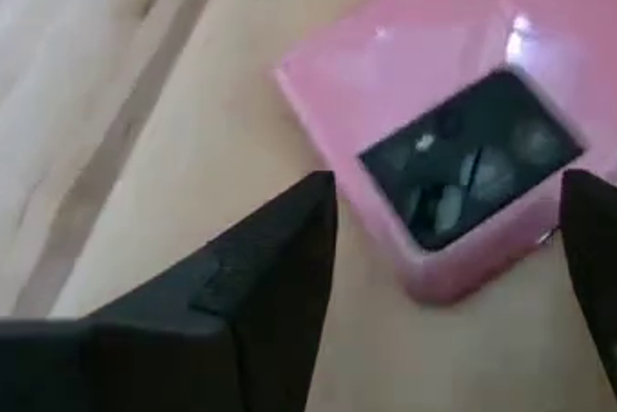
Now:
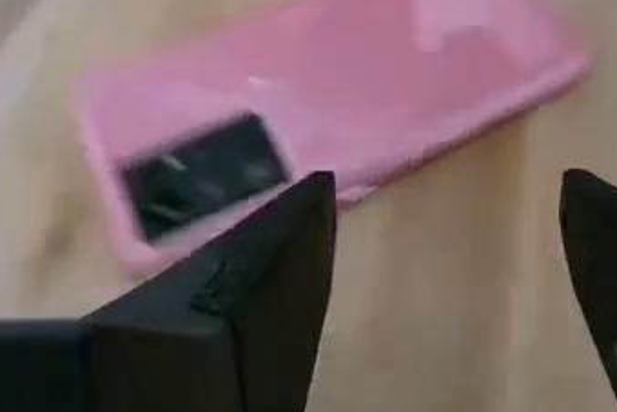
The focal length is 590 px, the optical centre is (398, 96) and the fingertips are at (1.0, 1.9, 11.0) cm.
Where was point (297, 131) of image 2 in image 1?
[574, 84]
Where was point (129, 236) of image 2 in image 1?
[395, 238]
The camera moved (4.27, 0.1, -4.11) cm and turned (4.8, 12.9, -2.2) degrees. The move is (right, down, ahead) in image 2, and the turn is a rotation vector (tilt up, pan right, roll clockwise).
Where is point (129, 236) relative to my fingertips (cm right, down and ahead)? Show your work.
In image 1: (395, 238)
Lens distortion: small
With the camera's turn undone = (395, 238) rotated by (-4.8, -12.9, 2.2) degrees = (251, 294)
Parallax in x = 251 - 129 = 122 px
Pixels from centre = 251 - 398 = -147 px
Depth = (focal length * move right - pixels from centre * move ahead) / parallax = (590 * 4.27 - (-147) * (-4.11)) / 122 = (2519.3 - 604.17) / 122 = 1915.13 / 122 = 15.7 cm
Right of the camera = (x - centre x) * depth / focal length = (129 - 398) * 15.7 / 590 = -7.2 cm
Down from the camera = (y - centre y) * depth / focal length = (236 - 96) * 15.7 / 590 = 3.7 cm
From the fingertips = (right, down, depth) - fingertips = (-7.2, 3.7, 15.7) - (1.0, 1.9, 11.0) = (-8.2, 1.8, 4.7) cm
Between the fingers? no
